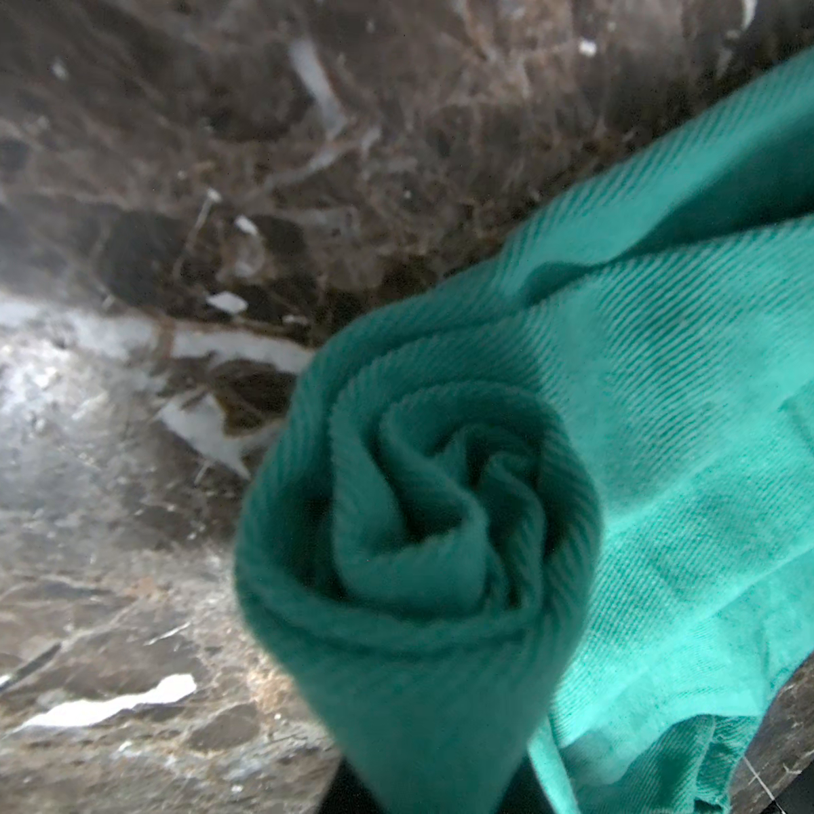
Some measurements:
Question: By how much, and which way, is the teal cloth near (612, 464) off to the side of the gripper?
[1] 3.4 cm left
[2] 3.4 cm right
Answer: 2

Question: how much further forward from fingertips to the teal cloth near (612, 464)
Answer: 1.7 cm

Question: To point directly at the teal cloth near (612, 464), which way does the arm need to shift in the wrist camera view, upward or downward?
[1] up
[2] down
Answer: 1

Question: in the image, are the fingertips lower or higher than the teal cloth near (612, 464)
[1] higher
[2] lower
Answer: 2

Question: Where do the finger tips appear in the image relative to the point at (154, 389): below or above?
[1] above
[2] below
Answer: 2

